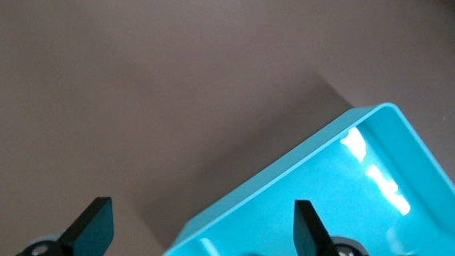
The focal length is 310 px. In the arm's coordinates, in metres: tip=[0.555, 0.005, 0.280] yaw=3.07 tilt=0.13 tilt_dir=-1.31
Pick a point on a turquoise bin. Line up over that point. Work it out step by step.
Turquoise bin: pixel (380, 192)
Going straight down, the gripper lands at: (225, 136)
Offset right in the image ~ 0.220 m
Offset up in the image ~ -0.082 m
Image right, in the arm's axes = (cos(yaw), sin(yaw)) = (cos(3.07), sin(3.07)) = (-0.997, 0.072)
Image up, in the arm's axes = (-sin(yaw), cos(yaw)) = (-0.072, -0.997)
Move = offset right * image right + offset up * image up = 0.220 * (-0.997, 0.072) + (-0.082) * (-0.072, -0.997) = (-0.213, 0.098) m
Target = tip + move = (0.555, 0.005) + (-0.213, 0.098) = (0.342, 0.103) m
Distance to move = sqrt((-0.213)**2 + 0.098**2) = 0.234 m
Lined up to begin with (within 0.02 m)? 0.234 >= 0.02, so no
